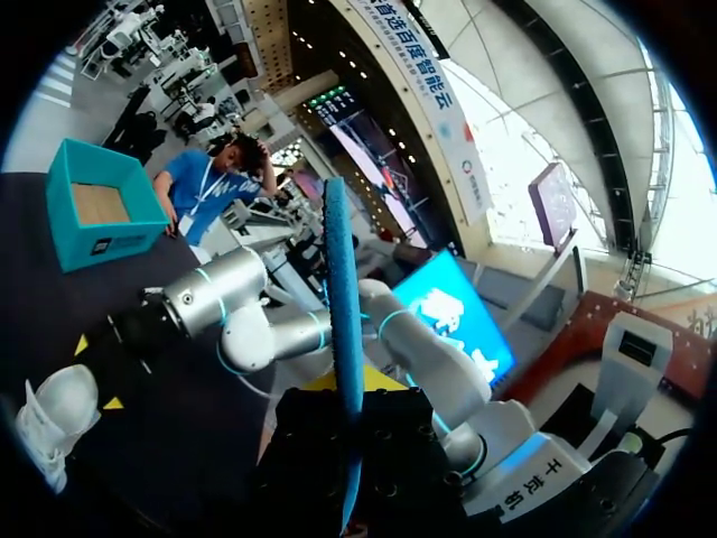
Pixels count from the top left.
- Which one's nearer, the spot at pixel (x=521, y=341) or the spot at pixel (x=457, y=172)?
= spot at pixel (x=521, y=341)
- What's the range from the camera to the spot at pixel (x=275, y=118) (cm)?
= 648
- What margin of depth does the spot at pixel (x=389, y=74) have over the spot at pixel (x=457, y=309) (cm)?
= 347
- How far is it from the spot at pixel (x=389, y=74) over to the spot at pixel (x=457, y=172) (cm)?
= 365
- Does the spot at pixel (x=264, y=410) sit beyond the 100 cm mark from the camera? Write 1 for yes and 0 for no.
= 0
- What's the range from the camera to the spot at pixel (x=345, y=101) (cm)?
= 657
